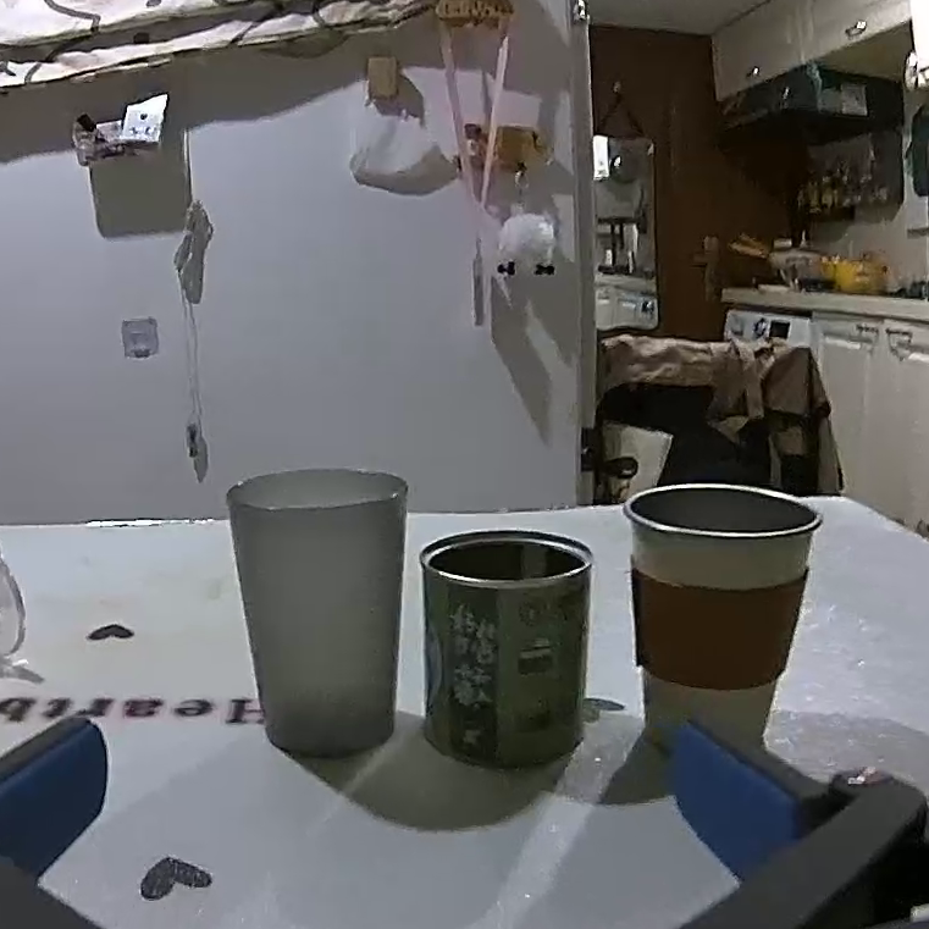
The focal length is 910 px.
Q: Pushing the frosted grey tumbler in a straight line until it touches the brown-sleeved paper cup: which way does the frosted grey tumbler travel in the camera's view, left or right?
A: Right
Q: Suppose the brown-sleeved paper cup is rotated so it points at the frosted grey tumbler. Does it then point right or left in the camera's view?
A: Left
